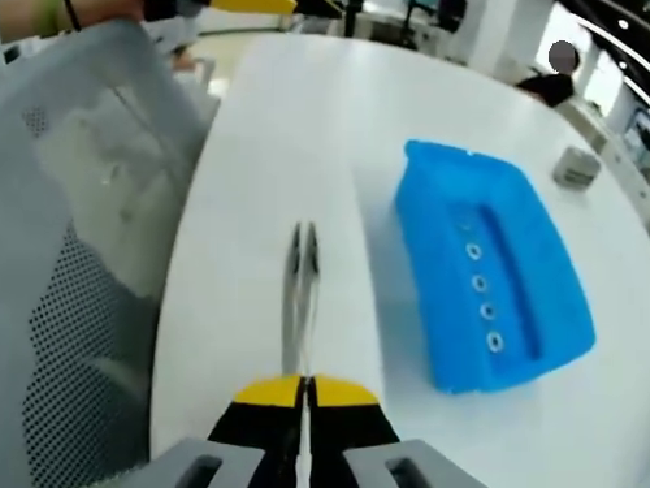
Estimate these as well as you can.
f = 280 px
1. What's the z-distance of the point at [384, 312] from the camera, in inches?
The camera is 6.4 in from the point at [384, 312].
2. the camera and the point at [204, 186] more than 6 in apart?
yes
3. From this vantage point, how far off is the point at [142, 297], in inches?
About 6.2 in.
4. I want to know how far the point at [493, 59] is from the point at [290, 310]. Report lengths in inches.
I'd say 165.1 in.
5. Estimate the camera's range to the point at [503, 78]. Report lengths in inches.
The point at [503, 78] sits about 105.0 in away.
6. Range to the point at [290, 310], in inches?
6.1 in from the camera.
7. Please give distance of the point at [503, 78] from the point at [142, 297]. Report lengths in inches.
Roughly 168.1 in.
